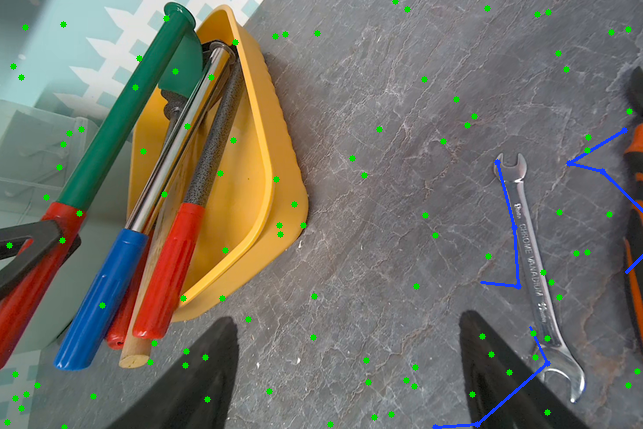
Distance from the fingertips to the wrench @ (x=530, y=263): 6 inches.
